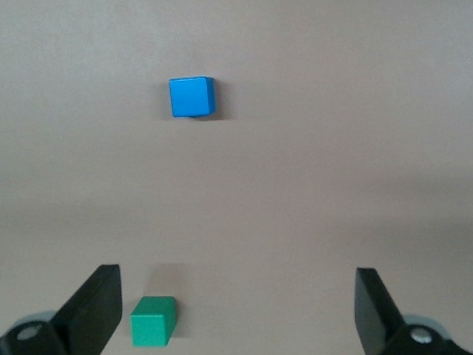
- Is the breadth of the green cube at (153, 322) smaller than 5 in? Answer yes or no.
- Yes
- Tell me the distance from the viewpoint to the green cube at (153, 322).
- 56.2 cm
